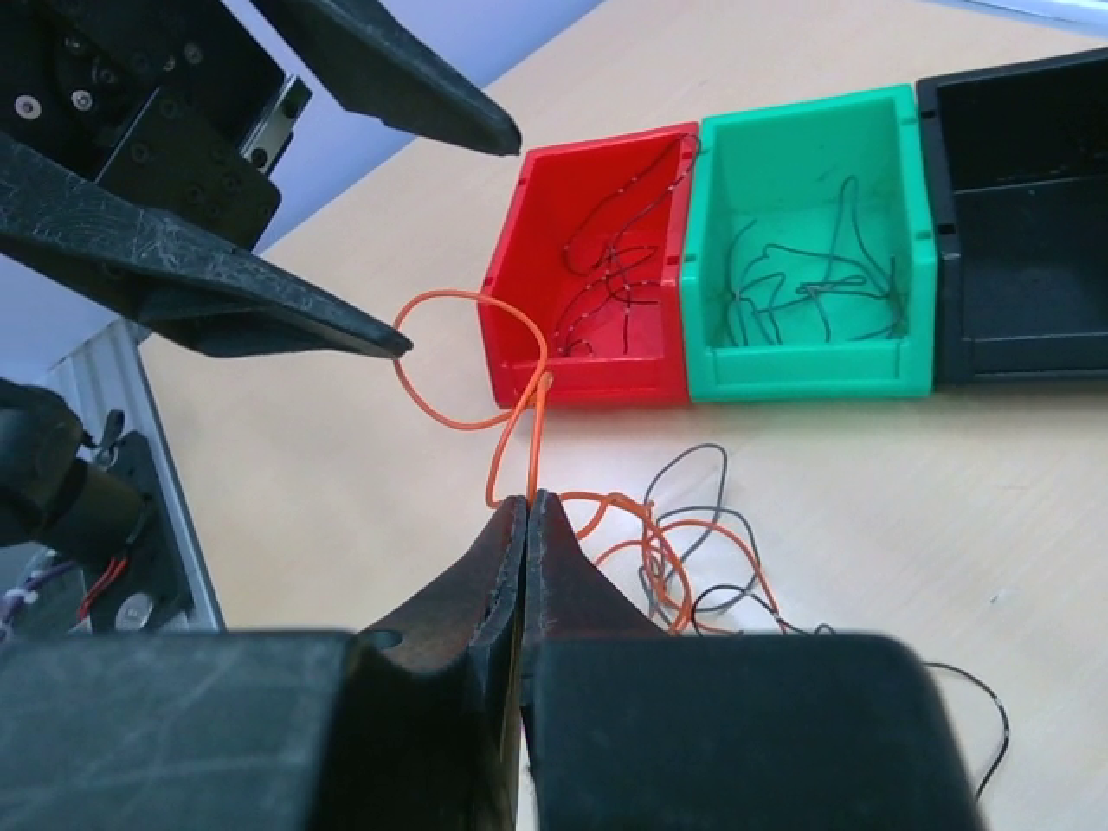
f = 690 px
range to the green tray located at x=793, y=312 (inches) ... 16.3
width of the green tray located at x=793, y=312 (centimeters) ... 11.9
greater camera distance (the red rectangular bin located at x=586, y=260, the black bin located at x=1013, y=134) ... red rectangular bin
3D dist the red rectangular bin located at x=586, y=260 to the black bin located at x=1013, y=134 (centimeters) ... 26.9
